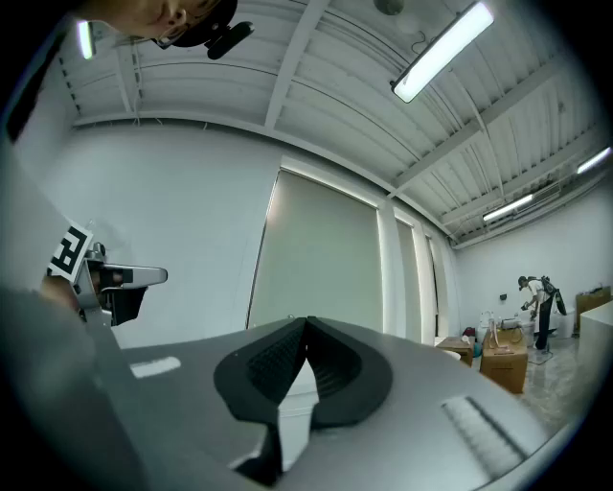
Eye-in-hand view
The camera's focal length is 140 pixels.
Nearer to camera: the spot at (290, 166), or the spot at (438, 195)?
spot at (290, 166)
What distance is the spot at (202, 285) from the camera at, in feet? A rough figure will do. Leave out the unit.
3
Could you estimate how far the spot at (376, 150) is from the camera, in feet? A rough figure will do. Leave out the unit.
5
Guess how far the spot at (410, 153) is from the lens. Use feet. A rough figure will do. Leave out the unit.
5
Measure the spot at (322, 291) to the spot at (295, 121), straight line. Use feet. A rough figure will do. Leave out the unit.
6
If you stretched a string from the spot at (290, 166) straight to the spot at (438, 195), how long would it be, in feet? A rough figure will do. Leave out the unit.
9
